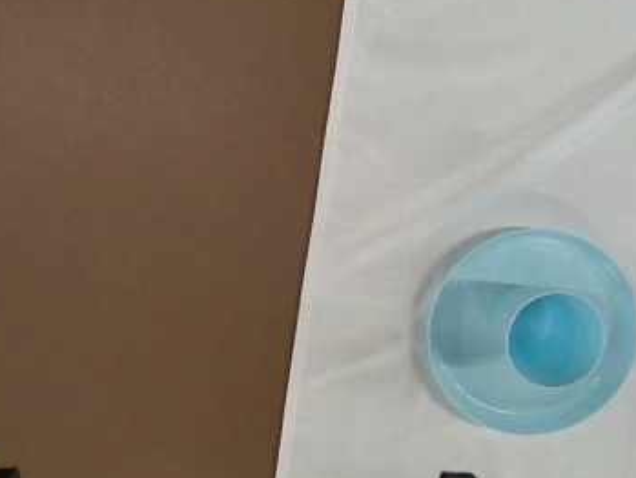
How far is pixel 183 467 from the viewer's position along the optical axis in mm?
637

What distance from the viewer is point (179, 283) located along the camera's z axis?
61.7cm

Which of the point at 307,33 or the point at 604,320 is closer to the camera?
the point at 307,33

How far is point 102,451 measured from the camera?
631mm

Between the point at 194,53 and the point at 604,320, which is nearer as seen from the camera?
the point at 194,53

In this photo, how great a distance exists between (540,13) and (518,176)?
0.14m

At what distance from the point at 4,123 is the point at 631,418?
0.62m

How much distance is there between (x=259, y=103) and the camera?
604mm

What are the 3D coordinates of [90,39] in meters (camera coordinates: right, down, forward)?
(-0.194, -0.170, 0.589)

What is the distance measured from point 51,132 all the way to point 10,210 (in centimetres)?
7.8

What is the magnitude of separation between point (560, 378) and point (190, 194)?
34.8 centimetres

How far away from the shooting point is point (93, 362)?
0.62 metres

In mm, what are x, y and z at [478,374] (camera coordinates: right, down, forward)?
(142, 121, 636)

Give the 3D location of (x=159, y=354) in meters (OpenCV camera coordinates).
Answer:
(-0.142, 0.104, 0.624)

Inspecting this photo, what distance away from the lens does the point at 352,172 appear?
2.020 ft

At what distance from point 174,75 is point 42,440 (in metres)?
0.35

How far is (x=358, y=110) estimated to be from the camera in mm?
610

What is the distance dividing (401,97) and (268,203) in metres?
0.15

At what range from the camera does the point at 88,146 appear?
0.60 metres

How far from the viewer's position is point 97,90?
0.59 meters
